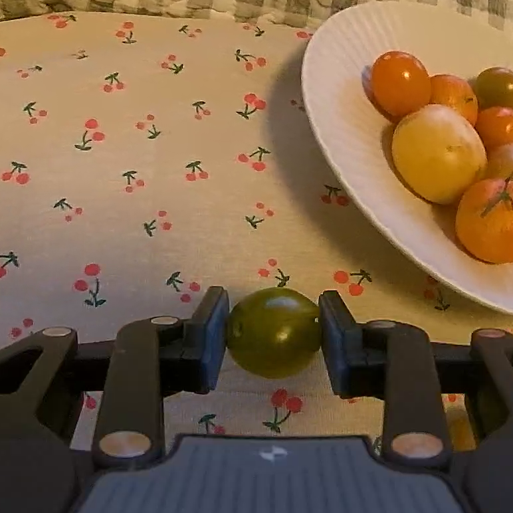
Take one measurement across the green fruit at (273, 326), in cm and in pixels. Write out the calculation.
True span: about 2.7 cm
Edge pixels: (273, 288), (273, 378)
Span in the image = 378 - 288 = 90 px
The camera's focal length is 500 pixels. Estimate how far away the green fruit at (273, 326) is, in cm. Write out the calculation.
Depth = focal length * true span / span in the image = 500 * 2.7 / 90 = 15.0 cm
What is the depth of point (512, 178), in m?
0.19
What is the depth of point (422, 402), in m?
0.07
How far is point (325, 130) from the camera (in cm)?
20.5
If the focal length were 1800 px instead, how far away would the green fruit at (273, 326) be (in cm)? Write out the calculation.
Depth = focal length * true span / span in the image = 1800 * 2.7 / 90 = 54.0 cm
